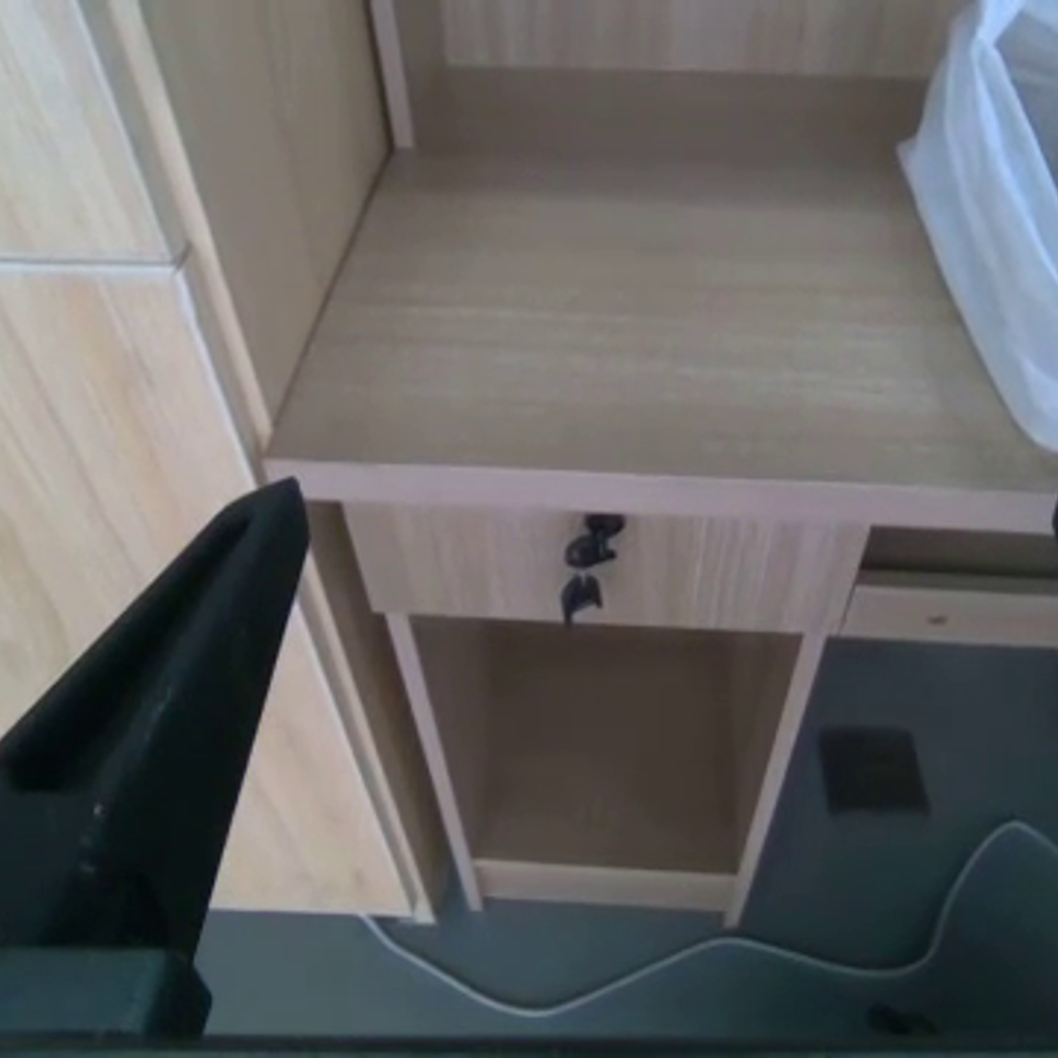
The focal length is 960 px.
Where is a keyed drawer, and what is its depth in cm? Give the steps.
Pixel: (727, 574)
Edges: (360, 557), (853, 580)
Apparent span = √((853 - 360)² + (580 - 557)²) = 494 px
Real span ≈ 26.7 cm
Distance from the camera = focal length · real span / apparent span = 960 · 26.7 / 494 = 51.9 cm
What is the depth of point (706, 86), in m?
0.70
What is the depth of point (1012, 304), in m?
0.45
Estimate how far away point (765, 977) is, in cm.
91.4
